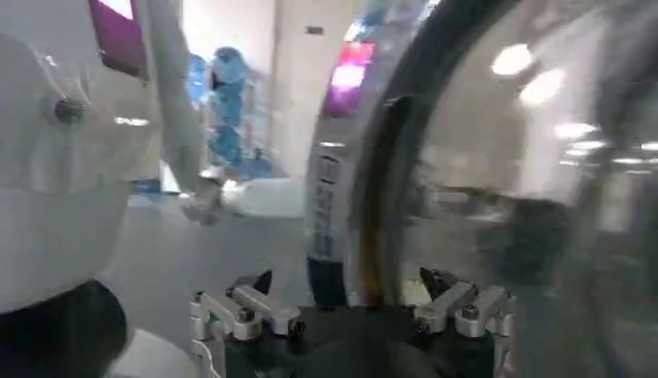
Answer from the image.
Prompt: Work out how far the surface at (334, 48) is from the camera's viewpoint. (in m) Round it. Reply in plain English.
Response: In this image, the depth of the surface at (334, 48) is roughly 3.5 m.

